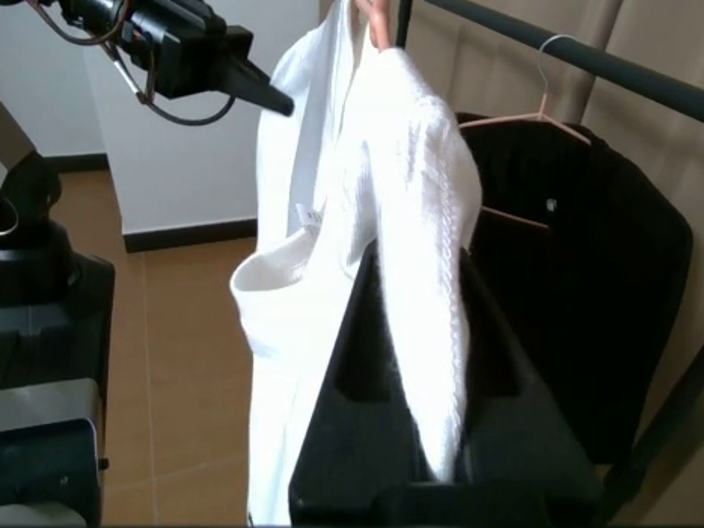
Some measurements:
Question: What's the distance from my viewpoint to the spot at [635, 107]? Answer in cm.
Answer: Approximately 62.7 cm.

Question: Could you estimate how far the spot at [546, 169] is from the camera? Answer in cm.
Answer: Approximately 59.2 cm.

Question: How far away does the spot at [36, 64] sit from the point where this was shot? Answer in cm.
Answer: Approximately 205.4 cm.

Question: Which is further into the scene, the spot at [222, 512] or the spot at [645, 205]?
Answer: The spot at [222, 512].

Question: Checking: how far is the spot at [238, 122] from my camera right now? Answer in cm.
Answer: Approximately 182.0 cm.

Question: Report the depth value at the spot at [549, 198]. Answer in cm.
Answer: Approximately 60.7 cm.

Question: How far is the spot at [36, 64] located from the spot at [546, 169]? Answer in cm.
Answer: Approximately 224.2 cm.

